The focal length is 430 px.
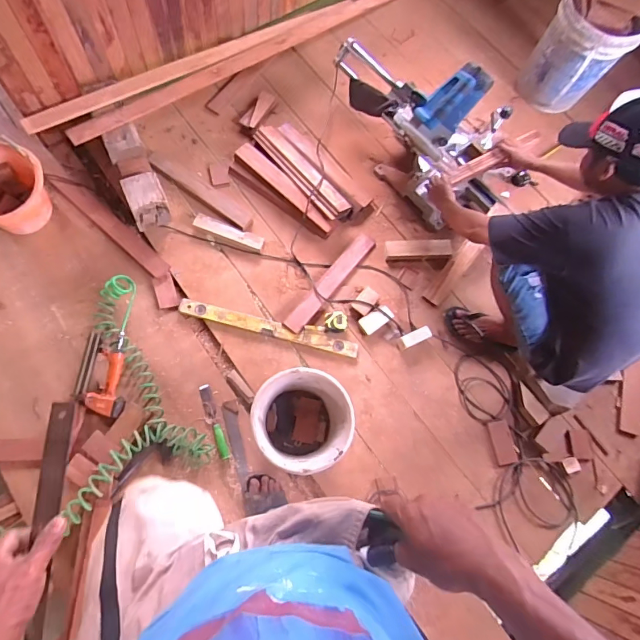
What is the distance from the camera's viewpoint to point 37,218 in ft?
4.484

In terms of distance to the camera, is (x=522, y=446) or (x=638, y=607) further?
(x=522, y=446)

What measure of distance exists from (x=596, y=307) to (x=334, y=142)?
3.426 ft

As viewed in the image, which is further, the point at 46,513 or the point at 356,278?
the point at 356,278

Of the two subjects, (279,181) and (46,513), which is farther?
(279,181)

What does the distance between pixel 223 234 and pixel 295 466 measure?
0.815 metres

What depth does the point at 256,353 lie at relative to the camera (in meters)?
1.405

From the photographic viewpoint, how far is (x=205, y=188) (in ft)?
4.982

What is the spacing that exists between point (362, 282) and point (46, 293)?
3.592 ft

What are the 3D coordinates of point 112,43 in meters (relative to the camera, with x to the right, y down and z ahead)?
(-0.722, -0.959, 1.393)

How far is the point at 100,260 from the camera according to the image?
143.2cm

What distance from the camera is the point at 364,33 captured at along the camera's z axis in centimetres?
172.4

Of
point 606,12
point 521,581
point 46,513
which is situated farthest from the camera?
point 606,12

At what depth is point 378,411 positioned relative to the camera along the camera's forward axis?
1.407m

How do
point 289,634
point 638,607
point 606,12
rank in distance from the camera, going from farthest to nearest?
point 606,12 > point 638,607 > point 289,634

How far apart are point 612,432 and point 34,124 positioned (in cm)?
213.5

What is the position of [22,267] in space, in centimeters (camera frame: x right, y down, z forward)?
(-103.9, -18.5, 139.7)

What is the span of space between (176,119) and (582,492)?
186.9 centimetres

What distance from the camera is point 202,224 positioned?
1.474m

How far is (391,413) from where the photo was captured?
141.9 cm

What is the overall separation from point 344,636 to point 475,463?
1.169m

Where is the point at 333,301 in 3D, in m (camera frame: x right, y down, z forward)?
(0.040, -0.066, 1.471)

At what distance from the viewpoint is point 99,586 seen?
52.6 cm
